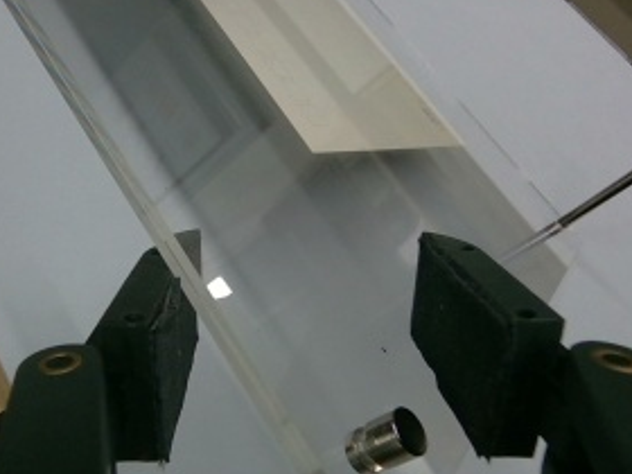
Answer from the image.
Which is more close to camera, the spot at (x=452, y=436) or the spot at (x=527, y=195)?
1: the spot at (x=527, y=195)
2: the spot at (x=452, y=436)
2
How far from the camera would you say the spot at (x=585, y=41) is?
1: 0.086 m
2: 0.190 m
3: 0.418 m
3
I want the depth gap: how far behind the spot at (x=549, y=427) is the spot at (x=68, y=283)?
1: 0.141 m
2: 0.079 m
2
